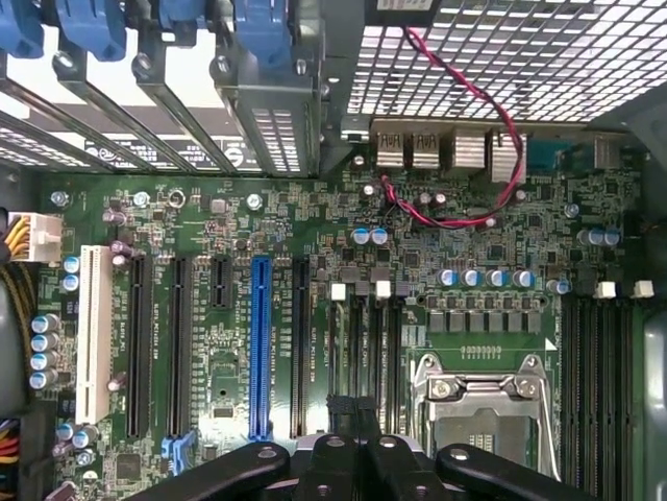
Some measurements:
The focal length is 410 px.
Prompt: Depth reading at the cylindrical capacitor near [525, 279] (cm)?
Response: about 21.4 centimeters

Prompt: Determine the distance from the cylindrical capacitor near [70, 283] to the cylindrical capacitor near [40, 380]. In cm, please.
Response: about 5.0 centimeters

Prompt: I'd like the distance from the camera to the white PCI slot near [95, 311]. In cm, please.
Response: about 19.9 centimeters

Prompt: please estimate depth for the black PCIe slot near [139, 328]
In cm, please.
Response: about 20.7 centimeters

